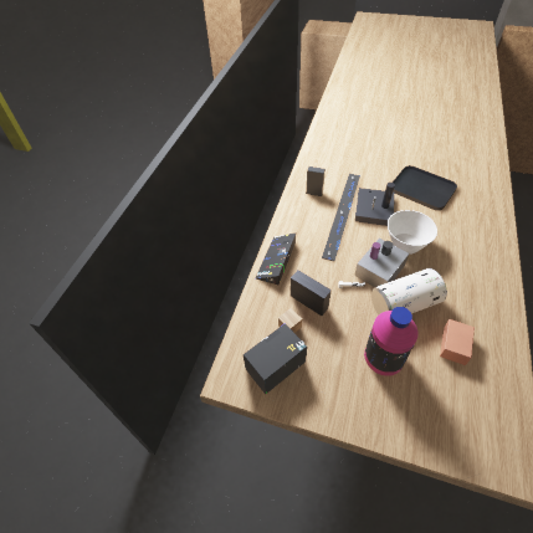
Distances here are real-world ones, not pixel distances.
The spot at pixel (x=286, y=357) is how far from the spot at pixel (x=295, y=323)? 8 cm
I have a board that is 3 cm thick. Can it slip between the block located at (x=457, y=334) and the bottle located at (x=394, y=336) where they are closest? yes
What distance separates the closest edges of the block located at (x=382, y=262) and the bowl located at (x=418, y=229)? 1 cm
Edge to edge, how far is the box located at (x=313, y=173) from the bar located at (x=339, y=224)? 5 cm
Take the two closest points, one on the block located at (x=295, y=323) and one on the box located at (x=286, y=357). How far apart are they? 1 cm
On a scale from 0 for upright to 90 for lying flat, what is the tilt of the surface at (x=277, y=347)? 90°
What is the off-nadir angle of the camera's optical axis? 37°
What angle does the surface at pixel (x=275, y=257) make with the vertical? 58°
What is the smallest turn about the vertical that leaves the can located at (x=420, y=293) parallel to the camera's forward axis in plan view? 71°
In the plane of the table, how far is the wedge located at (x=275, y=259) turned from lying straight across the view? 71°
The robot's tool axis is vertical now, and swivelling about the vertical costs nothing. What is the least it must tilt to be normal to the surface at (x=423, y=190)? 1°
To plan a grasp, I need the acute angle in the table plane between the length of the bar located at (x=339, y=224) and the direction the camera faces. 21°
